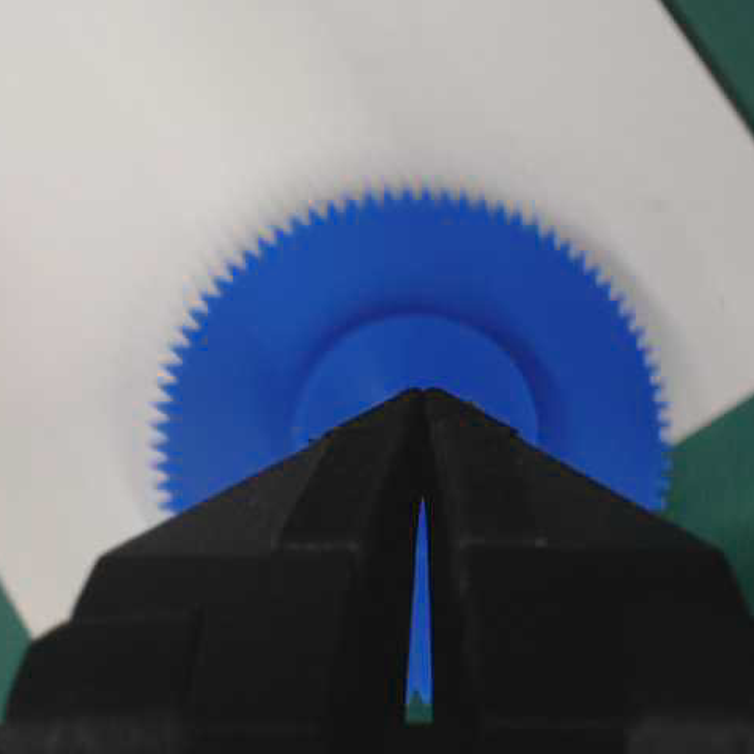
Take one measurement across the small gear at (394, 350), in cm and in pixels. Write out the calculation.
True size ≈ 11.7 cm
Edge pixels: (175, 353), (643, 347)
Size in pixels = √((643 - 175)² + (353 - 347)²) = 468 px
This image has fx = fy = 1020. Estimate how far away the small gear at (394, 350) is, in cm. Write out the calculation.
Depth = focal length × true size / size in pixels = 1020 × 11.7 / 468 = 25.5 cm
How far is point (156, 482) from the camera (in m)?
0.264
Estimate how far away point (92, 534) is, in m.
0.263
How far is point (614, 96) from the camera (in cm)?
27.9
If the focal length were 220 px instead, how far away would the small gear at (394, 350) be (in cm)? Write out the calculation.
Depth = focal length × true size / size in pixels = 220 × 11.7 / 468 = 5.5 cm
